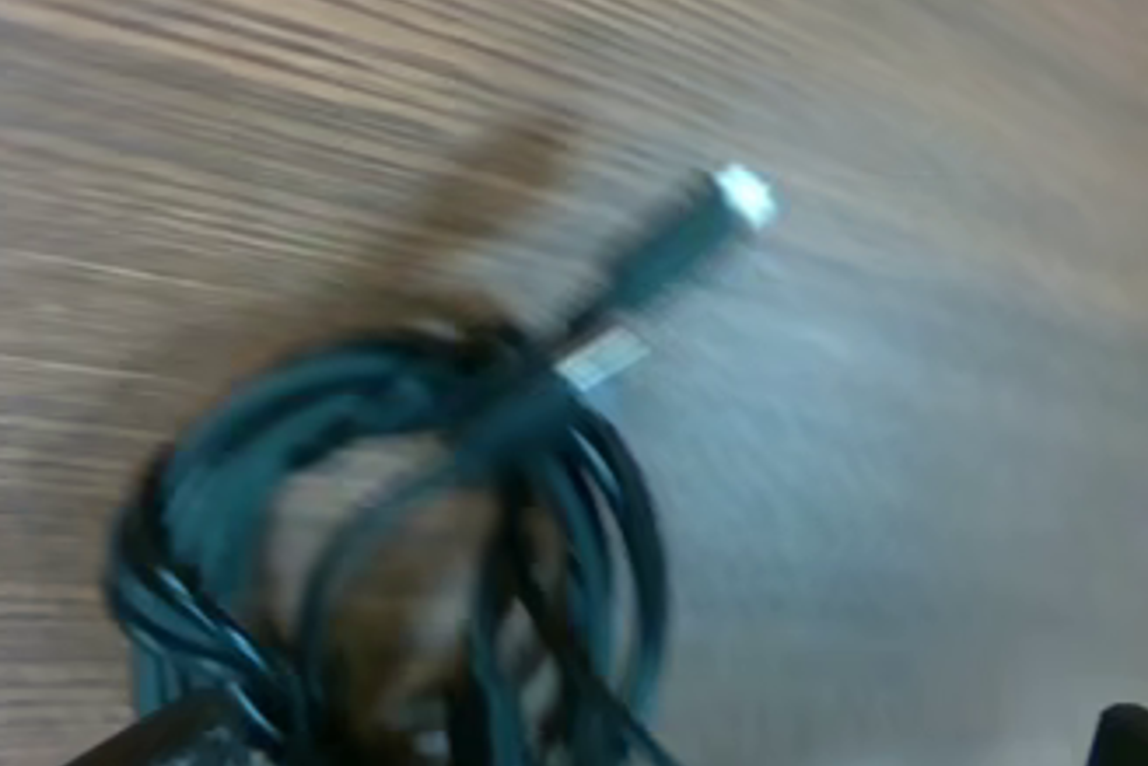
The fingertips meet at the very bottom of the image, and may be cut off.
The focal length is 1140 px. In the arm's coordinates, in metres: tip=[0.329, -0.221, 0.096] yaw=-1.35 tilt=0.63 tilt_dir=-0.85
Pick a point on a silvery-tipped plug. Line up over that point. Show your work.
Silvery-tipped plug: at (743, 194)
Spot straight below the gripper: (319, 471)
Gap right in the picture ~ 0.066 m
Gap up in the picture ~ 0.045 m
Picture right, in the arm's axes = (cos(yaw), sin(yaw)) = (cos(-1.35), sin(-1.35)) = (0.219, -0.976)
Picture up, in the arm's axes = (-sin(yaw), cos(yaw)) = (0.976, 0.219)
Move = gap right * picture right + gap up * picture up = 0.066 * (0.219, -0.976) + 0.045 * (0.976, 0.219) = (0.058, -0.055) m
New position = tip + move = (0.329, -0.221) + (0.058, -0.055) = (0.387, -0.276) m
Length of the move = sqrt(0.058**2 + (-0.055)**2) = 0.080 m
Lined up to begin with (within 0.02 m)? 0.080 >= 0.02, so no
